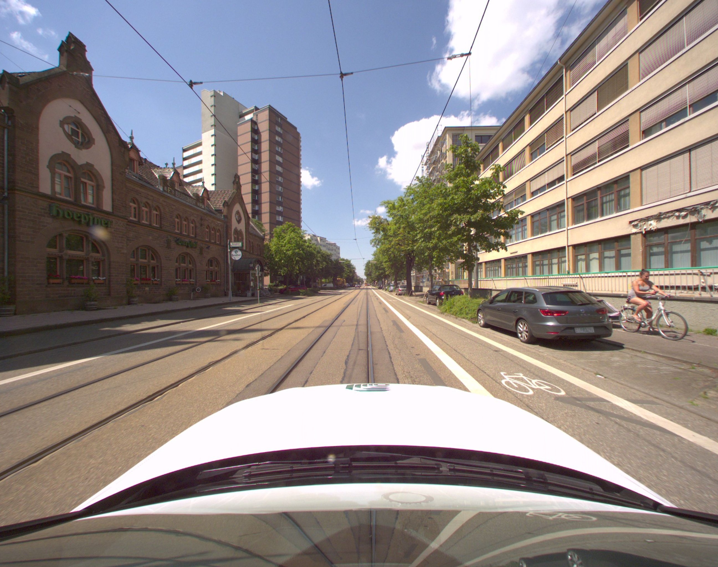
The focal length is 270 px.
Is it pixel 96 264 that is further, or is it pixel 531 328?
pixel 96 264

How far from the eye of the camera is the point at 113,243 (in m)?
15.5

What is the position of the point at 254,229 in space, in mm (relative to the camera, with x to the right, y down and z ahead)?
(-15864, -7478, 38765)

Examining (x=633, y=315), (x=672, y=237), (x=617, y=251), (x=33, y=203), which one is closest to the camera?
(x=633, y=315)

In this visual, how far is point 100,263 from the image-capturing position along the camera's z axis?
594 inches

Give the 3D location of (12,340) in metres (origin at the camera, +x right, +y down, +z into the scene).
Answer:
(-10.02, 1.66, 7.66)

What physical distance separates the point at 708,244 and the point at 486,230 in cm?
1359

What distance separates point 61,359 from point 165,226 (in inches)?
683

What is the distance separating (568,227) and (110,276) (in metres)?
33.8

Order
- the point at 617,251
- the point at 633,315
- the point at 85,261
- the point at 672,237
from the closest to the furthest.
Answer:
the point at 633,315
the point at 85,261
the point at 672,237
the point at 617,251

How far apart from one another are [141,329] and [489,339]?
12.0 meters

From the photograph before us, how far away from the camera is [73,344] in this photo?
762cm

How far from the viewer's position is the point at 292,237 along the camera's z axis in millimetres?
38202

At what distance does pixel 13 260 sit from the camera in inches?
444

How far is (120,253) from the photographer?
52.3 ft

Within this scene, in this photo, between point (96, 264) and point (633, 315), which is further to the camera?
point (96, 264)

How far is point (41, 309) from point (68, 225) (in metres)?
4.10

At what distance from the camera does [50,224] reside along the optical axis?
12.4 metres

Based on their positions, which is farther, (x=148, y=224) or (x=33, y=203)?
(x=148, y=224)

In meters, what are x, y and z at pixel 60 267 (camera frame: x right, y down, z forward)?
(-14.78, -0.68, 13.08)

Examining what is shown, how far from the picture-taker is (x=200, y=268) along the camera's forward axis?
79.5 ft

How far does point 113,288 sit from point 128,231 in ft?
12.7

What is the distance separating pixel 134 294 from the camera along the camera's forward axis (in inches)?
672
